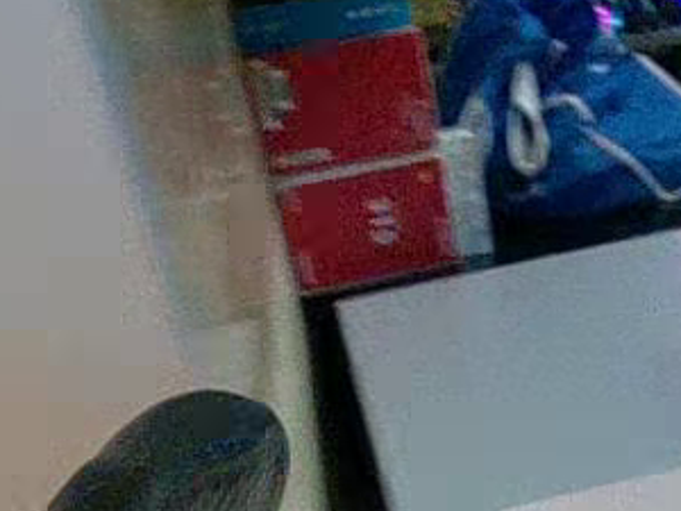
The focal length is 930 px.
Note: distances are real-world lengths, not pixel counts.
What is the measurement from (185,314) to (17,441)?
2.06 inches

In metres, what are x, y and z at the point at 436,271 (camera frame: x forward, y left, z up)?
(0.837, -0.088, -0.015)

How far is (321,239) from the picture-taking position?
82.7 cm

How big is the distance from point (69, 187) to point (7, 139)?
0.62 inches

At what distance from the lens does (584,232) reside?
870 millimetres

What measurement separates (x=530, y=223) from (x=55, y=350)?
71.2 cm

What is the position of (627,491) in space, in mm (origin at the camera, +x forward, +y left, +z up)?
(405, -132, -109)

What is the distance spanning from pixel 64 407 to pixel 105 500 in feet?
0.554

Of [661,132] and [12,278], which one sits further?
[661,132]

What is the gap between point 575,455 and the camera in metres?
0.453

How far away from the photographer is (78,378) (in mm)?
236

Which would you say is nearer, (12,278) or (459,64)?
(12,278)

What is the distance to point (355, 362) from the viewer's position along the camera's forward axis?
652mm

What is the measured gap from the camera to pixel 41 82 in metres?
0.219

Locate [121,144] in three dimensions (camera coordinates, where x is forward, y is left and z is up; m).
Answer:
(0.221, 0.048, 0.024)

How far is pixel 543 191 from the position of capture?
2.888 feet

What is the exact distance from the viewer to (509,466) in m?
0.461

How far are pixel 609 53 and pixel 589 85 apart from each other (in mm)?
51

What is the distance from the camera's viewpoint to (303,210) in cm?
82.2

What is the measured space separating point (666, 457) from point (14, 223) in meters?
0.322
